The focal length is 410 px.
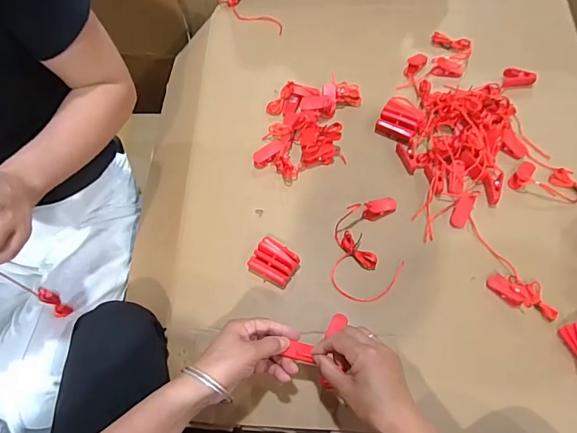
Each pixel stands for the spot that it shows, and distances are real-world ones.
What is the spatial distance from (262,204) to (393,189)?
19.6 centimetres

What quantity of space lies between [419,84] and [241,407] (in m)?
0.574

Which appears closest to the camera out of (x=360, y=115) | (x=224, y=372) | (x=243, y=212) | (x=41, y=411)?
(x=224, y=372)

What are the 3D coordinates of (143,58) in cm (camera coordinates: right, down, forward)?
(-34.0, -36.2, 98.3)

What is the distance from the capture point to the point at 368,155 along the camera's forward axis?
0.645 m

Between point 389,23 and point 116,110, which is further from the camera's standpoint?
point 389,23

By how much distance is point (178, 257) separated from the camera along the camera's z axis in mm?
589

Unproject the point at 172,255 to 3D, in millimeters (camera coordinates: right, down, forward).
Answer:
(-173, 59, 594)

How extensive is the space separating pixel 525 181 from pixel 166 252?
0.532 meters

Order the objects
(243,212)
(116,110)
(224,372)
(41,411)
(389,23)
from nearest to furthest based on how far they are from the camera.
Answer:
(224,372) → (41,411) → (116,110) → (243,212) → (389,23)

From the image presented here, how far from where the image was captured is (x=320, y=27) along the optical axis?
0.781 meters

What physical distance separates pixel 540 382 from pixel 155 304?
0.515 metres

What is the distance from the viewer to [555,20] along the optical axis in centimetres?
77.0

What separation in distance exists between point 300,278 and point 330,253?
2.22 inches

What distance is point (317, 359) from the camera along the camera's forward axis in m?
0.441

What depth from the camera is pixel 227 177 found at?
0.646 meters

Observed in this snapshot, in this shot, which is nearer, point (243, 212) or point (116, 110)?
point (116, 110)

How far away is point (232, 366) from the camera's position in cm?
39.0

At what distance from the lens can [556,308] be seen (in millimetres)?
536

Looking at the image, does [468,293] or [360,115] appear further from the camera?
[360,115]

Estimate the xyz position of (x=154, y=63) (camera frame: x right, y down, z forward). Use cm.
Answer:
(-31.8, -35.5, 99.1)

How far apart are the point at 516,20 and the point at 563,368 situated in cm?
59.7

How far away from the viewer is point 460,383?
50.0 cm
